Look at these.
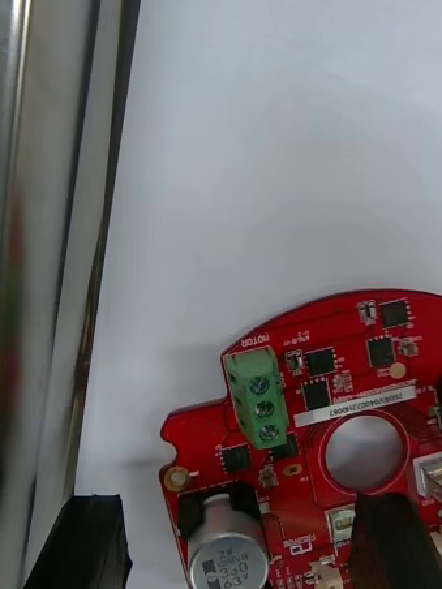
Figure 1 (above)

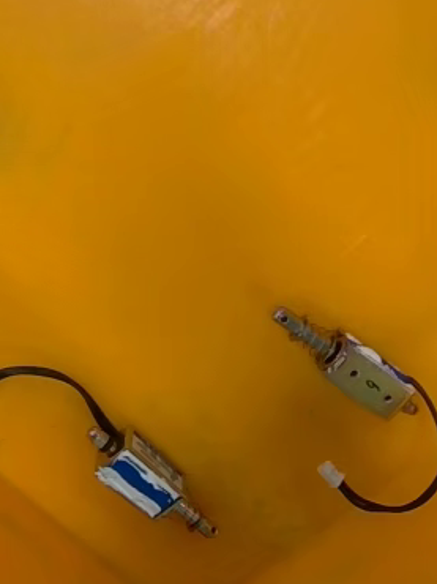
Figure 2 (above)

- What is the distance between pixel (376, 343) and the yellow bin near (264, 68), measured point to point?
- 0.095 meters
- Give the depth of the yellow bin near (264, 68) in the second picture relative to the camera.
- 0.179 meters
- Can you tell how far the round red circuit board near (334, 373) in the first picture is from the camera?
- 0.113 meters
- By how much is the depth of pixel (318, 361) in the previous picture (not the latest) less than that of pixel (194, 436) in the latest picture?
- 0.104 meters
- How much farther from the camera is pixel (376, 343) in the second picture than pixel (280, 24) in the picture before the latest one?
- 0.116 meters
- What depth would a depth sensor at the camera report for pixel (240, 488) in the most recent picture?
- 0.224 meters
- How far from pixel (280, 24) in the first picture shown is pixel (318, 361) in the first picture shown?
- 0.068 meters
